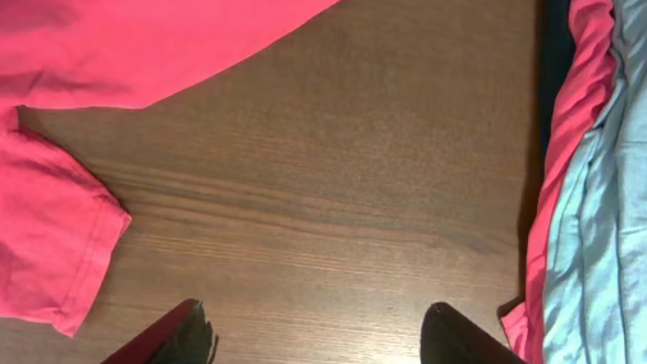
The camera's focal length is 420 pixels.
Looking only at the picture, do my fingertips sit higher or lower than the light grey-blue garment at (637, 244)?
In the picture, the fingertips appear lower than the light grey-blue garment at (637, 244).
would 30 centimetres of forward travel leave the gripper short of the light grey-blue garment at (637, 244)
nope
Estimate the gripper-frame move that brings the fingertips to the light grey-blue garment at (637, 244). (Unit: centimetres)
Move 24.9 centimetres to the right, 11.2 centimetres down and 19.5 centimetres forward.
